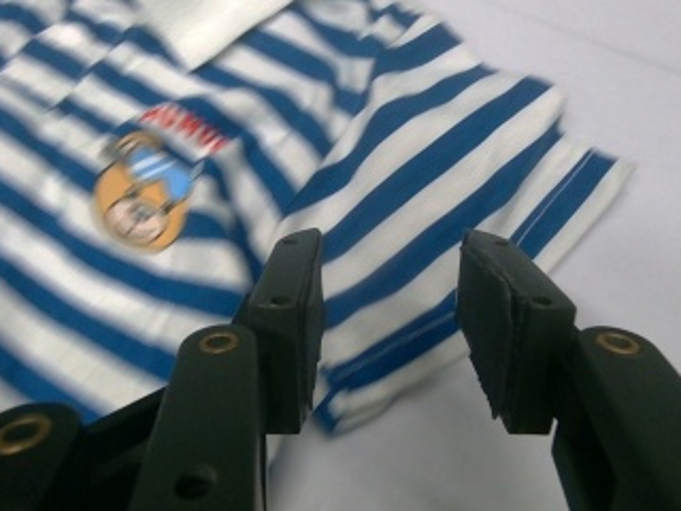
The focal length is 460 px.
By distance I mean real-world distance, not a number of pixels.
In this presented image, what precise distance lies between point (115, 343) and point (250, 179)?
61mm

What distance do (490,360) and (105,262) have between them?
0.372 ft

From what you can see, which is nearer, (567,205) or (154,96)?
(567,205)

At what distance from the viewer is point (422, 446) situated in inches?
4.60

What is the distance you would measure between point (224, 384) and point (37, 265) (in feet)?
0.36

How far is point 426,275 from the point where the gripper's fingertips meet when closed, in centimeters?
2.3

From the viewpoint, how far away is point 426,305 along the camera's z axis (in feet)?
0.42

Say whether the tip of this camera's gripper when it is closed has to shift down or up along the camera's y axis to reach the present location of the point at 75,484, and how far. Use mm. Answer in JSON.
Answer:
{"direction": "down", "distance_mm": 20}

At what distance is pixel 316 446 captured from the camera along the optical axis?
0.12 meters

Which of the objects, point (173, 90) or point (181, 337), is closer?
point (181, 337)

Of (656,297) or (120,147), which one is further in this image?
(120,147)

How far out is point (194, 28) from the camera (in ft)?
0.55

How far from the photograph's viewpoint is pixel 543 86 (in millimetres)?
151

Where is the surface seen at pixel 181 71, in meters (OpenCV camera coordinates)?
(-0.055, -0.064, 0.162)

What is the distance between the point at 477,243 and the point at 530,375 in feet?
0.10

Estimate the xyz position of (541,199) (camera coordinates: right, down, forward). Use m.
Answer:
(0.061, -0.017, 0.138)

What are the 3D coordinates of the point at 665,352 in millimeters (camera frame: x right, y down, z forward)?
(87, 26, 120)

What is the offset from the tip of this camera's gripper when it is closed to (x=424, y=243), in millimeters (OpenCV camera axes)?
(12, -10, 21)

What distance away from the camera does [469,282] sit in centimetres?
9.3

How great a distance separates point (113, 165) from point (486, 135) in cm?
12.0

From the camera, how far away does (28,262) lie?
140mm

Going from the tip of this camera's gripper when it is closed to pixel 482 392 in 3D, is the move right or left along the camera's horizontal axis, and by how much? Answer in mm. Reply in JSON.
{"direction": "right", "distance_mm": 25}

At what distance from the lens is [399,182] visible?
0.14 meters

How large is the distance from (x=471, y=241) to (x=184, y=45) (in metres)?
0.13

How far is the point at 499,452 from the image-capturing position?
0.378 feet
